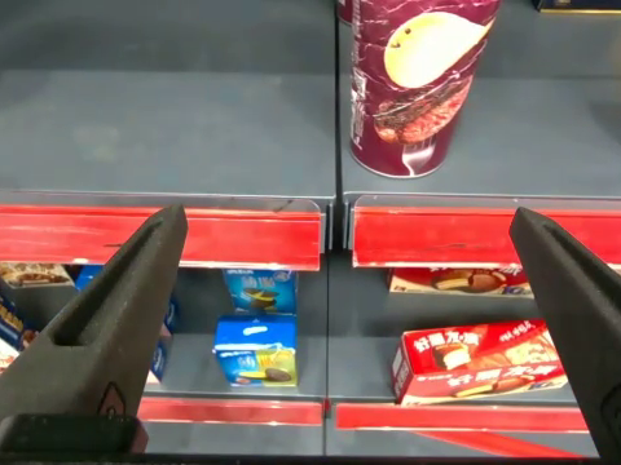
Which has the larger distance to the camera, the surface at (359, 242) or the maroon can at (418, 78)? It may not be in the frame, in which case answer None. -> surface at (359, 242)
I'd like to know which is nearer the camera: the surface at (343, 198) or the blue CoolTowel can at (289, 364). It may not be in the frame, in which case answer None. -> None
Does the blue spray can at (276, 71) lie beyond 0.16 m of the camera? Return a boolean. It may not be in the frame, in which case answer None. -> None
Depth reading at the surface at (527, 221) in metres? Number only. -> 0.118
